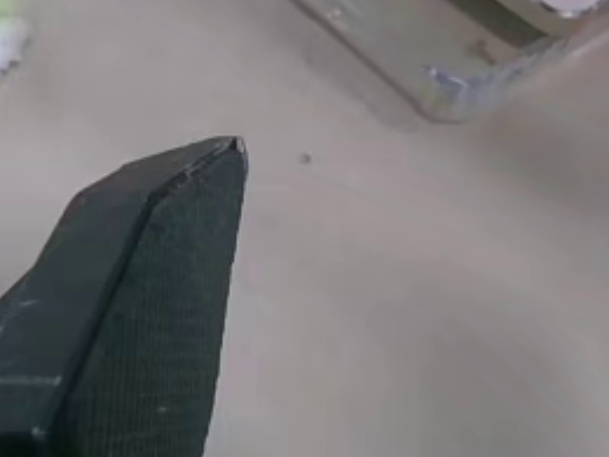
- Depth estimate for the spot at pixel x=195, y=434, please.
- The spot at pixel x=195, y=434 sits about 88 millimeters away.
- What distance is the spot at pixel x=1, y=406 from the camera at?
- The depth is 63 millimeters.
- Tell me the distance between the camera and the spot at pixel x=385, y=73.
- Estimated at 189 millimeters.
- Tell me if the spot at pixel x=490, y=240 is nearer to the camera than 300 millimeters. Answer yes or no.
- Yes.
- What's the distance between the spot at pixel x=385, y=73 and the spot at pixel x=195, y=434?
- Just about 116 millimeters.
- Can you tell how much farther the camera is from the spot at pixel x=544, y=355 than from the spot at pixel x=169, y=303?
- Estimated 70 millimeters.
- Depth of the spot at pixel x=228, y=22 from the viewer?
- Looks like 192 millimeters.
